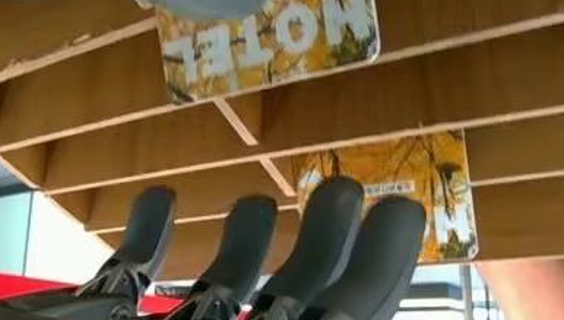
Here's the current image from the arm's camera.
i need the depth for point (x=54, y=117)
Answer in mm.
about 209 millimetres
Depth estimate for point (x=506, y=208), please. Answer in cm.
about 20.0 centimetres
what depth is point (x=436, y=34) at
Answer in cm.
about 14.7 centimetres
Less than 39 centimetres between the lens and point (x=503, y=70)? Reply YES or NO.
YES
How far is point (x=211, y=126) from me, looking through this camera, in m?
about 0.207 metres
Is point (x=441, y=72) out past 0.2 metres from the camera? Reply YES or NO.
NO
